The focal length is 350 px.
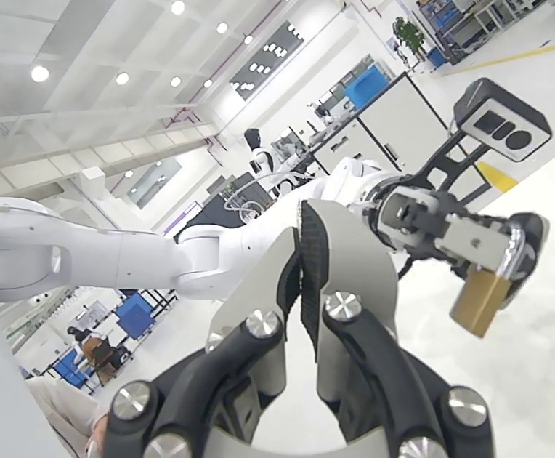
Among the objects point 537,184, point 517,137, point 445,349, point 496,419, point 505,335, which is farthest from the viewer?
point 537,184

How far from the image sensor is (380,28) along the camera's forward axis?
18.541 feet

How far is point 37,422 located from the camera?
1.181ft

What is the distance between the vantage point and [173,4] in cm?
433.1

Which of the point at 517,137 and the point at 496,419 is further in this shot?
the point at 496,419

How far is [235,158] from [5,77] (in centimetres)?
344.6

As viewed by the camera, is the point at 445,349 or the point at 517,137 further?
the point at 445,349

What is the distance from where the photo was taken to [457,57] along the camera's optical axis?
16.872 ft

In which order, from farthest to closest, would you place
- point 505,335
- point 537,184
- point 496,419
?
point 537,184, point 505,335, point 496,419

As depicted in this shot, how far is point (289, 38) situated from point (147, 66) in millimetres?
2506

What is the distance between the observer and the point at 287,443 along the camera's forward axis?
0.494 m

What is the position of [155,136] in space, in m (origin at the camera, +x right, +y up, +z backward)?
(-2.105, 1.654, -6.120)

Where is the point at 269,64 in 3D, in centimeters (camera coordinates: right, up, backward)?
(-9.9, 293.6, -609.3)

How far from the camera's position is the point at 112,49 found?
167.45 inches

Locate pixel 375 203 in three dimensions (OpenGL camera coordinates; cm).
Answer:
(9.3, 2.4, -31.8)

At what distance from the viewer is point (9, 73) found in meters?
3.435

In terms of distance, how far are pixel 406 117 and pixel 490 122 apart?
6.880 feet

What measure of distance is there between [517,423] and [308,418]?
0.961ft

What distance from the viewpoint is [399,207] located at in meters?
0.266

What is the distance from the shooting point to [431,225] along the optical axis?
9.16 inches

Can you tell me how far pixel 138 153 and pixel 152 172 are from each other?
1.266ft

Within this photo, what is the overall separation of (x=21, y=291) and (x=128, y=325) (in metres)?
4.904

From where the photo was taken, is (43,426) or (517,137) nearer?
(517,137)
